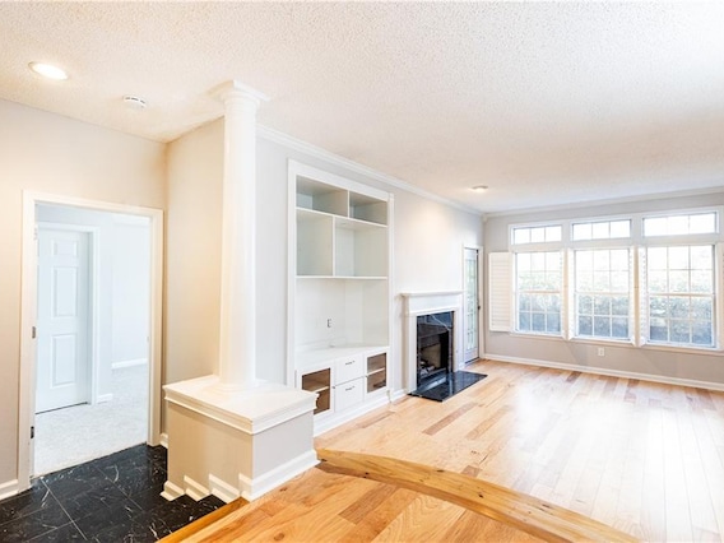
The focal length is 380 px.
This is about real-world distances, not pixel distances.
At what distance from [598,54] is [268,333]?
9.06 feet

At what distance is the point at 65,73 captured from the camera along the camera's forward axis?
216cm

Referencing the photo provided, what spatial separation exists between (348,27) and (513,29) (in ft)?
2.52

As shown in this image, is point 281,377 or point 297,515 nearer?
point 297,515

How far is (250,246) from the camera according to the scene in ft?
7.96

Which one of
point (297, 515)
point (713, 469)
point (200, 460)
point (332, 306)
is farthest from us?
point (332, 306)

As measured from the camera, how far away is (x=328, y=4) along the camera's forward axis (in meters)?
1.59

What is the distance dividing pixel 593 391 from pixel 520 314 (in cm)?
188

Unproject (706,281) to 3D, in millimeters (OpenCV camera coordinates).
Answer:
(4504, 125, 4890)

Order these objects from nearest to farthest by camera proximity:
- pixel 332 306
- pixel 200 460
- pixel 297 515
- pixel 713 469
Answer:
pixel 297 515 → pixel 200 460 → pixel 713 469 → pixel 332 306

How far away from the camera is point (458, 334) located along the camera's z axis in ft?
18.7

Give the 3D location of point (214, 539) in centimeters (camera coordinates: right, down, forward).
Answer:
(-64, 117, 165)

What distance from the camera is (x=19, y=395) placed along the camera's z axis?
2.50 m

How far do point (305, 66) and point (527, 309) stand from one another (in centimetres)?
553

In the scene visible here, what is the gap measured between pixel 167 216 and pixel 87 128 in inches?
32.0

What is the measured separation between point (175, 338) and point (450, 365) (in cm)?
377

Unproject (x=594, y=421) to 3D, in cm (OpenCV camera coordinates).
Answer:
(231, 148, 372)

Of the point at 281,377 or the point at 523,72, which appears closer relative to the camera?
the point at 523,72

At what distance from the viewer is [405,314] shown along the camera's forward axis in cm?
458

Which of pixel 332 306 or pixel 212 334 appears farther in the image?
pixel 332 306

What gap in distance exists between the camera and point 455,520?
1797mm

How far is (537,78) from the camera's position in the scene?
2200 millimetres

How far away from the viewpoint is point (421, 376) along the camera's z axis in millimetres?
4894
